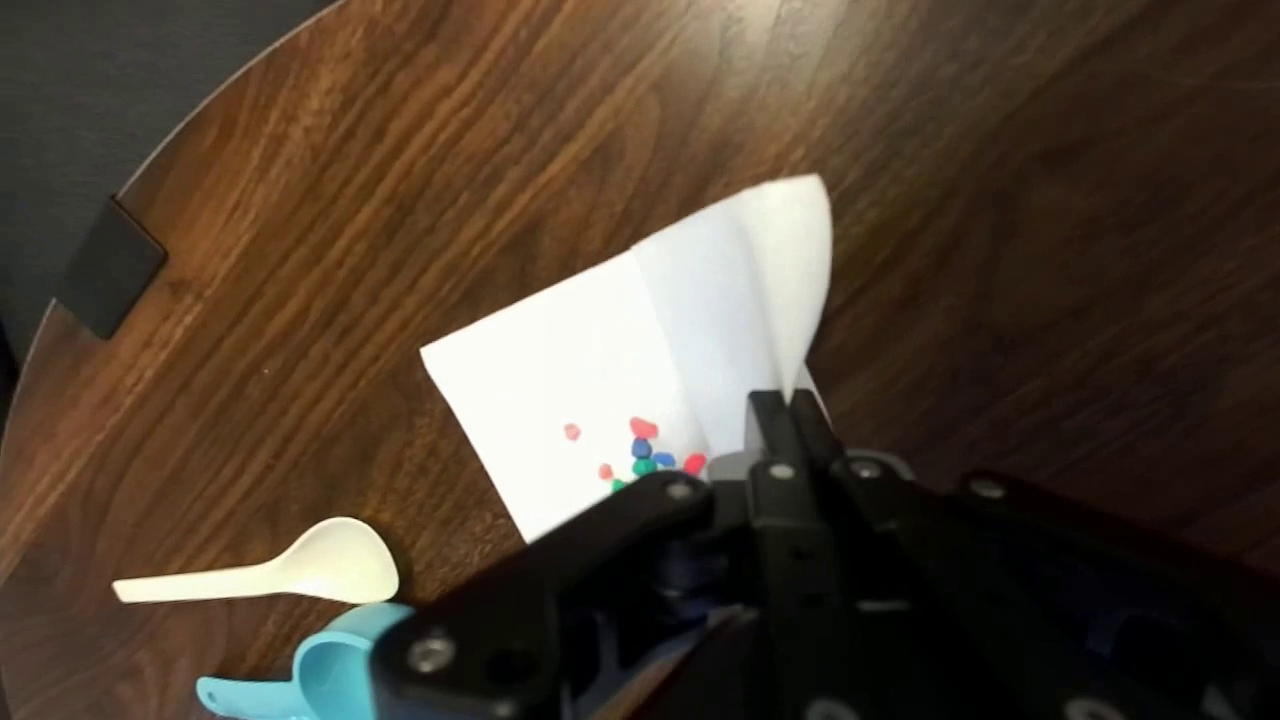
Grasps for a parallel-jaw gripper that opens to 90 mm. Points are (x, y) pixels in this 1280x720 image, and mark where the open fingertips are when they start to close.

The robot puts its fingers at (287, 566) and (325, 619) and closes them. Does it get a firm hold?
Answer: No

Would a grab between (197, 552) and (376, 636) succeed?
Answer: Yes

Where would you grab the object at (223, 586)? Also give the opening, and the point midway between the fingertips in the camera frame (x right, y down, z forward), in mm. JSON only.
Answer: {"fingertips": [[258, 528], [352, 654]], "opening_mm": 63, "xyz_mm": [-133, 90, 288]}

